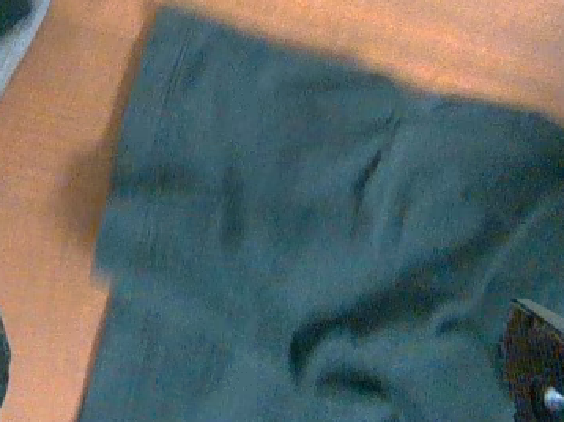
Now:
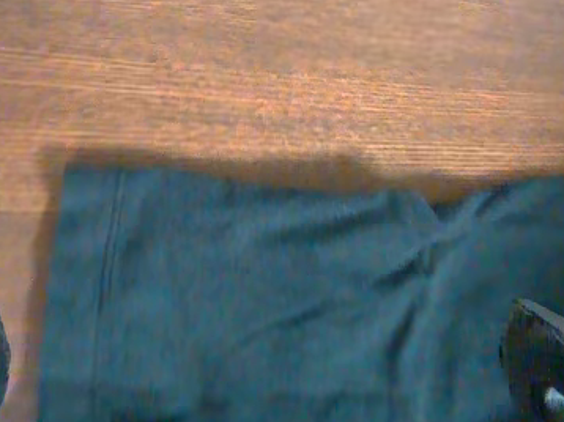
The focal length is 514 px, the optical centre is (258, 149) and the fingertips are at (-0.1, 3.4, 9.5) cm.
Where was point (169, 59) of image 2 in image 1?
out of view
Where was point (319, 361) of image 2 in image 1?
[308, 178]
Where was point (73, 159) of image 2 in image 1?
[164, 5]
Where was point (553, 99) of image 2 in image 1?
[503, 55]
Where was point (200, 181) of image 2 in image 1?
[245, 38]
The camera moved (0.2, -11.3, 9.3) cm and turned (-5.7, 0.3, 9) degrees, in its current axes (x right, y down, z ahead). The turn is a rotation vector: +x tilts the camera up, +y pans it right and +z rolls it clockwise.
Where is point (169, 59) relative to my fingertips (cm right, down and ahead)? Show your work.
Same point in image 1: out of view, so can't triangulate
Estimated depth ≈ 22.4 cm
Right of the camera = (x - centre x) · depth / focal length = (169 - 258) · 22.4 / 514 = -3.9 cm
Down from the camera = (y - centre y) · depth / focal length = (59 - 149) · 22.4 / 514 = -3.9 cm
Offset = (right, down, depth) - fingertips = (-3.9, -3.9, 22.4) - (-0.1, 3.4, 9.5) = (-3.8, -7.3, 12.9) cm
Is that point where the fingertips would close? no
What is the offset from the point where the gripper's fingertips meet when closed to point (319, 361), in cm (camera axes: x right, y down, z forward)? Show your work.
Same point in image 1: (308, 178)
Lens distortion: small
Without the rotation = (308, 178) rotated by (5.7, -0.3, -9) degrees = (305, 119)
Shift in y = 119 - 361 = -242 px
Pixels from centre = 119 - 149 = -30 px
Depth = (focal length · move down - pixels from centre · move ahead) / shift = (514 · (-11.3) - (-30) · 9.3) / (-242) = (-5808.2 - (-279)) / (-242) = -5529.2 / (-242) = 22.8 cm
Right of the camera = (x - centre x) · depth / focal length = (319 - 258) · 22.8 / 514 = 2.7 cm
Down from the camera = (y - centre y) · depth / focal length = (361 - 149) · 22.8 / 514 = 9.4 cm
Offset = (right, down, depth) - fingertips = (2.7, 9.4, 22.8) - (-0.1, 3.4, 9.5) = (2.8, 6.0, 13.3) cm
Is that point where the fingertips would close? no
